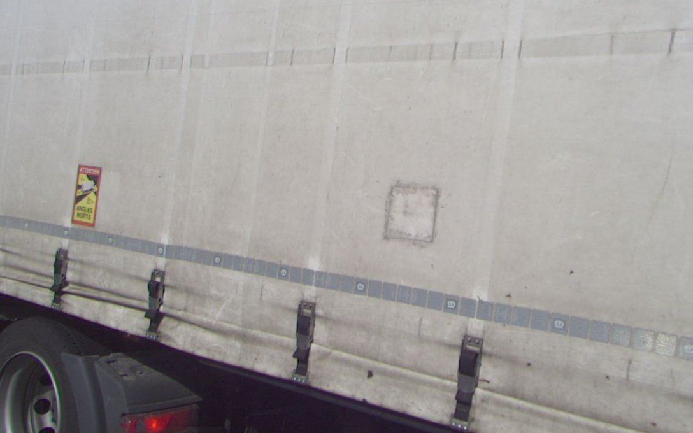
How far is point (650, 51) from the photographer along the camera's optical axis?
5.28 feet

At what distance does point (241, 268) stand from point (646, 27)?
1463mm

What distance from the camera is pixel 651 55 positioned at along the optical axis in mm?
1500

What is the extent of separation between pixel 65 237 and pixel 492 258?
2.07m

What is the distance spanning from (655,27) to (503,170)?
54 cm

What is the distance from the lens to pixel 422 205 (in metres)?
1.96

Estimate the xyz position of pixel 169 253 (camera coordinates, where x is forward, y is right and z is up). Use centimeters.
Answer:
(287, -79, -16)

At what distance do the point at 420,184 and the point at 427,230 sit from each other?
0.15 m

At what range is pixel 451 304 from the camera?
2019 mm

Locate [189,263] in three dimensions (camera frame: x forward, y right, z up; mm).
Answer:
(2475, -603, -179)

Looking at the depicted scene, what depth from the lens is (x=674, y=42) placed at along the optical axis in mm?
1586

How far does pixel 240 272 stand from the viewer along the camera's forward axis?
91.0 inches

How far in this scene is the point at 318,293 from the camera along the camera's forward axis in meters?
2.22

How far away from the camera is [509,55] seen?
179 cm

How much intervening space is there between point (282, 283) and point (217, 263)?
292 millimetres

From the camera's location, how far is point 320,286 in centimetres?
208

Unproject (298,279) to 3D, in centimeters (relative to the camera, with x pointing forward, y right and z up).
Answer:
(211, -16, -20)
